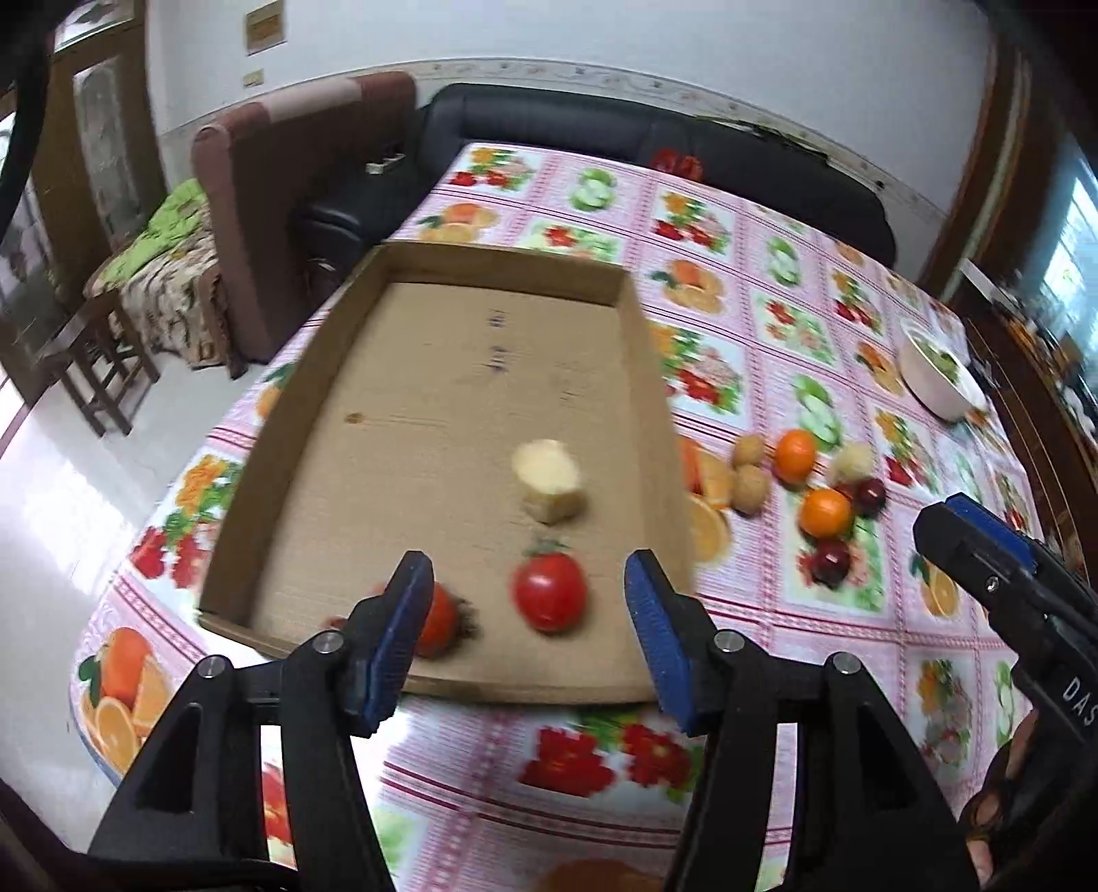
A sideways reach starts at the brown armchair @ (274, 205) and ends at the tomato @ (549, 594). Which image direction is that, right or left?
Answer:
right
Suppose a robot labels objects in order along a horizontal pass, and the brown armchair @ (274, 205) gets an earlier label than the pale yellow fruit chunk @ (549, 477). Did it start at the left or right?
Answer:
left
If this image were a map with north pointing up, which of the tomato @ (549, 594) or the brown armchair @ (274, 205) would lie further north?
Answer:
the brown armchair
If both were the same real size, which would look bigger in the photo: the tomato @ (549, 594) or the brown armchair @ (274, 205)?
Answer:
the tomato
